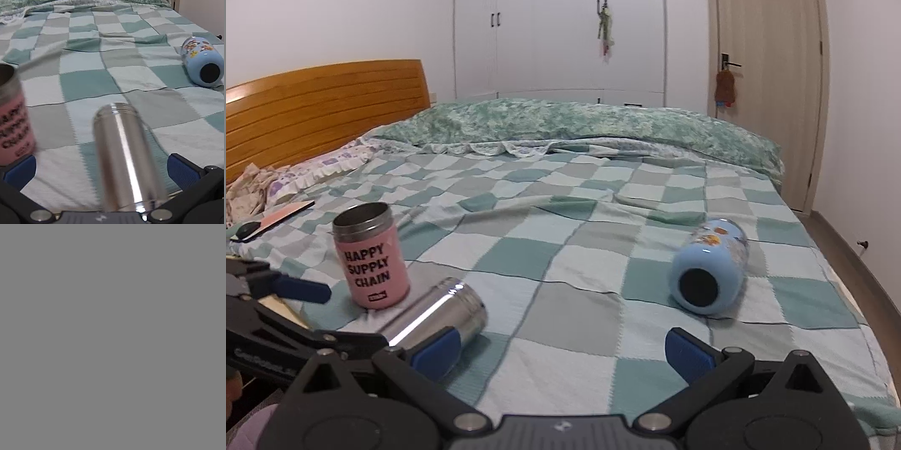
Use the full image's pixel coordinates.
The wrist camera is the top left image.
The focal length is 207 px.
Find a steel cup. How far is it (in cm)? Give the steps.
Location: (126, 157)
Edges: (98, 162), (151, 154)
Apparent span = sqrt((151 - 98)**2 + (162 - 154)**2) = 54 px
Actual span ~ 5.4 cm
Depth = focal length * actual span / apparent span = 207 * 5.4 / 54 = 20.7 cm
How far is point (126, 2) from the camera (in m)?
0.971
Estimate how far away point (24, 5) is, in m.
0.894
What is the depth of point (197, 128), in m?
0.291
